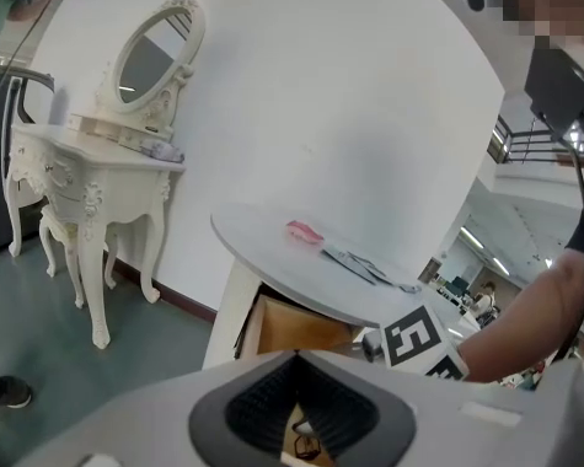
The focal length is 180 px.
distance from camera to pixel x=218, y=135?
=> Roughly 73.0 cm from the viewpoint.
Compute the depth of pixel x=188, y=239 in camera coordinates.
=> I'd estimate 84.2 cm.
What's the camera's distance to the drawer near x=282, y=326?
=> The depth is 38.5 cm.
